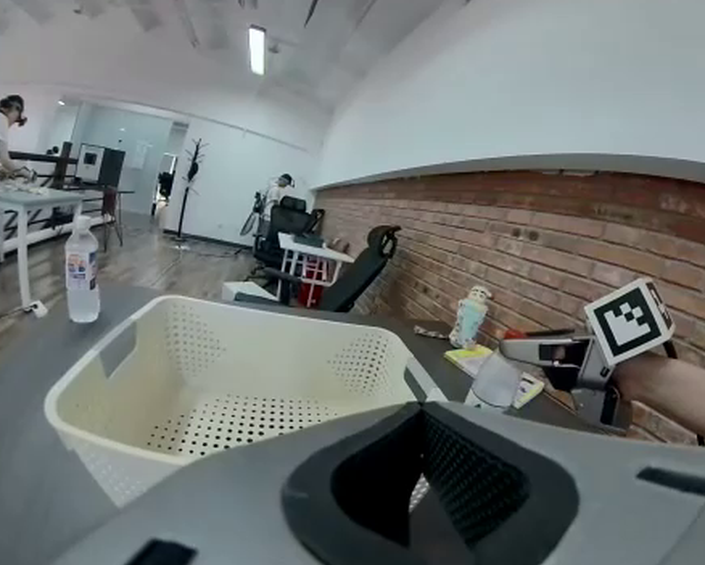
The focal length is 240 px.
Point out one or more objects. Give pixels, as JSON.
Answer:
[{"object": "taller water bottle", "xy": [84, 268]}]

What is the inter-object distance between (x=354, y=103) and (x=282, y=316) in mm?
3466

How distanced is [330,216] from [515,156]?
2.742 metres

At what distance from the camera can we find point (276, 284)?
302.9 centimetres

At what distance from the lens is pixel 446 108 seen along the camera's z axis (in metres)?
0.991

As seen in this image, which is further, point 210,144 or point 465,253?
point 210,144

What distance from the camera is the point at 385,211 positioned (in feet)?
5.608

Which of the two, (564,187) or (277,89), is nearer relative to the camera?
(564,187)

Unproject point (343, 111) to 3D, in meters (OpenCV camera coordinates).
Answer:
(-0.250, -2.625, 3.387)

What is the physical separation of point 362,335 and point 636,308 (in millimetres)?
369

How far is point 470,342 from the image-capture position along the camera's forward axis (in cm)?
72.4

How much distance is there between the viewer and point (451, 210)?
1.060 meters

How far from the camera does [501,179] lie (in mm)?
800

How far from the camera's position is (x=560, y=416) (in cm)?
43.5

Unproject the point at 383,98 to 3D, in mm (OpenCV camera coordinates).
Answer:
(199, -1633, 1864)

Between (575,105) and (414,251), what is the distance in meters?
0.991

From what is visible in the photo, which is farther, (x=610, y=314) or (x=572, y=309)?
(x=572, y=309)

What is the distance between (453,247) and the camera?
1017mm
